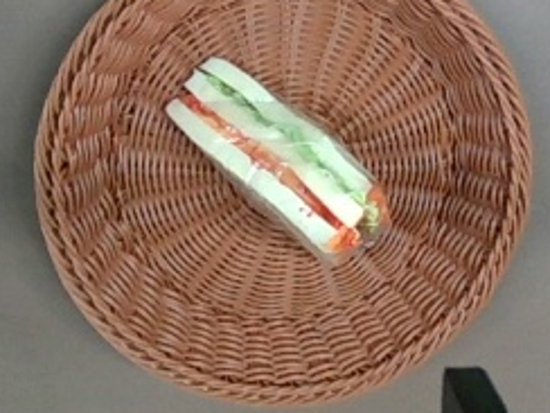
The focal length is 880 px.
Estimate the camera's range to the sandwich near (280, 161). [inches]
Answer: roughly 18.9 inches
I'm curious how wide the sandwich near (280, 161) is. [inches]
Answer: roughly 2.0 inches
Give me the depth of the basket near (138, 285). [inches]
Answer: roughly 21.8 inches
